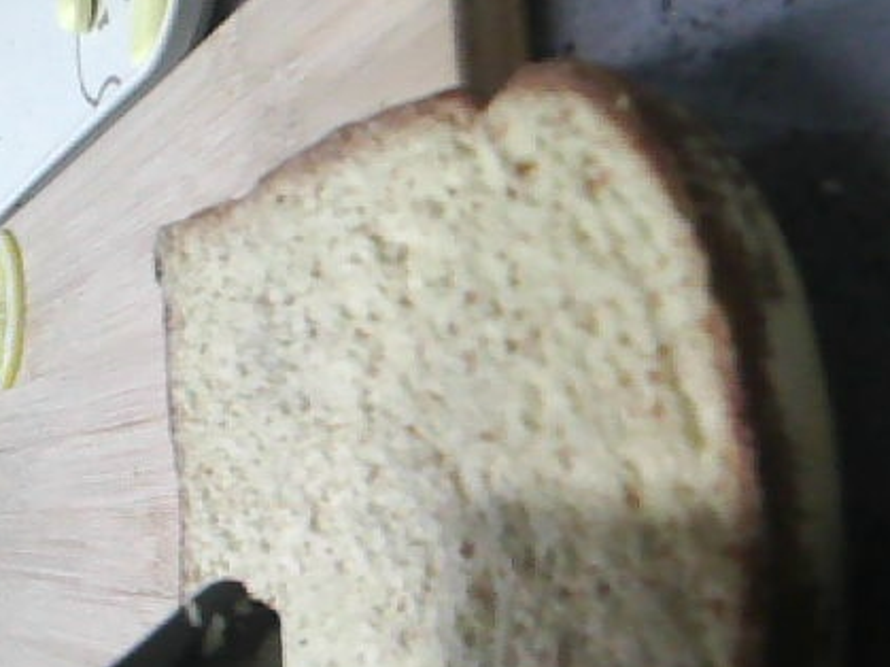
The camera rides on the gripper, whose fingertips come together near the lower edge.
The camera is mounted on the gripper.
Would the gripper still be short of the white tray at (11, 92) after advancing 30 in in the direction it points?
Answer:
nope
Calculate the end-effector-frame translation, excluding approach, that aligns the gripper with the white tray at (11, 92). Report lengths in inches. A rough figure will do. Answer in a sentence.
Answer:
To point right at the white tray at (11, 92), I need to shift 9 in left and 1 in up.
